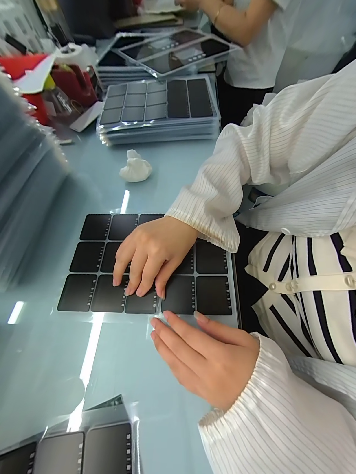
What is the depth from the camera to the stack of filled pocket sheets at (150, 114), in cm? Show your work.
Edges: (96, 123), (219, 114)
Actual size across the view ≈ 32.0 cm
Size in pixels = √((219 - 96)² + (123 - 114)²) = 123 px
Focal length ≈ 170 px
Distance from the camera = focal length × actual size / size in pixels = 170 × 32.0 / 123 = 44.2 cm
